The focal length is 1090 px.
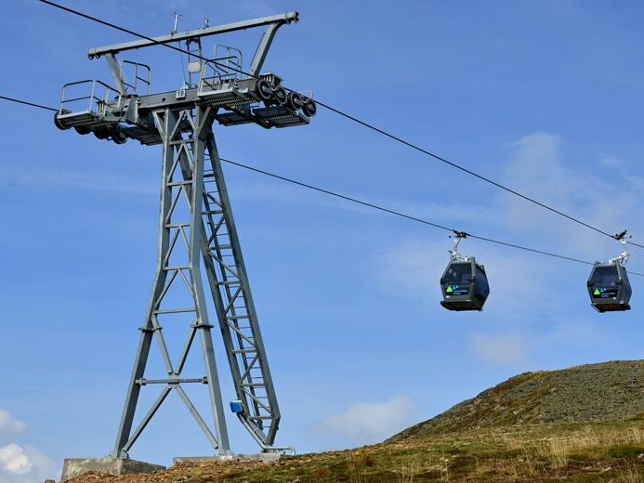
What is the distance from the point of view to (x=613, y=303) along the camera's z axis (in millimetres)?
40005

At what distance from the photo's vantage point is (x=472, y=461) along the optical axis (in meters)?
27.8

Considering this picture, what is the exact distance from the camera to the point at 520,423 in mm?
56280

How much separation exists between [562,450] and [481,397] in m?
43.9

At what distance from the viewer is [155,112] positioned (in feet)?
117

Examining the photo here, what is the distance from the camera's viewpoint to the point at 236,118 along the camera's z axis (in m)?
35.2

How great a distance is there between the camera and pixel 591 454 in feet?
89.5

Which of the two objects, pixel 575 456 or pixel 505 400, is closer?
pixel 575 456

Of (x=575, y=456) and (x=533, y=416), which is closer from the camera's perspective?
(x=575, y=456)

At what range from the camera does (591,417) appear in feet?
174

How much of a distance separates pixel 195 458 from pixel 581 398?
107ft

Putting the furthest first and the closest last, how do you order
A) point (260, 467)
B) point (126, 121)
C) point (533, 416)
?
point (533, 416) → point (126, 121) → point (260, 467)

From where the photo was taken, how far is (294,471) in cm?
2893

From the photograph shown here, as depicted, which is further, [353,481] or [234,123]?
[234,123]

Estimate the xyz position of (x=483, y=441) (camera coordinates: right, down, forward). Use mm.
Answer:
(5077, 6314, 34059)

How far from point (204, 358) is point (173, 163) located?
6.47 metres

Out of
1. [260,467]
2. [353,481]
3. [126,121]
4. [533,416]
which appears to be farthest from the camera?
[533,416]

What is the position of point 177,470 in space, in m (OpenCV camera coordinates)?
(-3.99, 6.40, 31.09)

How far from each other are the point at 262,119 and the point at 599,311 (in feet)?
50.4

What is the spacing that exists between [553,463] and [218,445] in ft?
34.8

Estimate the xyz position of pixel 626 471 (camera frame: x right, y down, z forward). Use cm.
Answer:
(688, 522, 2417)

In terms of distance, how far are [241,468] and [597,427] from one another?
1387 centimetres

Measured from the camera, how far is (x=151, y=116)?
36.5 metres
